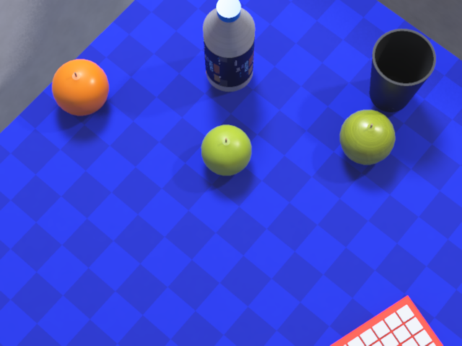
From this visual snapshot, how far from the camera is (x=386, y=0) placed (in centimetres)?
181.9

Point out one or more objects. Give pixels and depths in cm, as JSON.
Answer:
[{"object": "cup", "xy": [399, 65], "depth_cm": 124.5}]

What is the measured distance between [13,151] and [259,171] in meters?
0.340

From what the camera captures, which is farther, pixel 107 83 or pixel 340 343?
pixel 107 83

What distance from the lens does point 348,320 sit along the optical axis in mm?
1159

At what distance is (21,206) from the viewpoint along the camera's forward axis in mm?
1212

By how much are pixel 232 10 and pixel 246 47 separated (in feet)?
0.213

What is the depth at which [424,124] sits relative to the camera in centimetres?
125.1

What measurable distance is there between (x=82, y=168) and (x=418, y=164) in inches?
18.09

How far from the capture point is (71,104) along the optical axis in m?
1.204

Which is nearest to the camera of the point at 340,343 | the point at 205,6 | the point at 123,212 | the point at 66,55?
the point at 340,343

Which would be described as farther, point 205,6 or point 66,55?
point 66,55

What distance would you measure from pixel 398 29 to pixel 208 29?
249 mm

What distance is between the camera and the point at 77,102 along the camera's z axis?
3.943 ft

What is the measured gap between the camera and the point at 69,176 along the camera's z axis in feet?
4.024

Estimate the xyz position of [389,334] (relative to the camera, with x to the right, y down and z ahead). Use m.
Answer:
(0.201, 0.204, 1.139)

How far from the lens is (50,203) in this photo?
3.981 feet

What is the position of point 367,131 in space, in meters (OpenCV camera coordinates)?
(0.178, -0.054, 1.174)
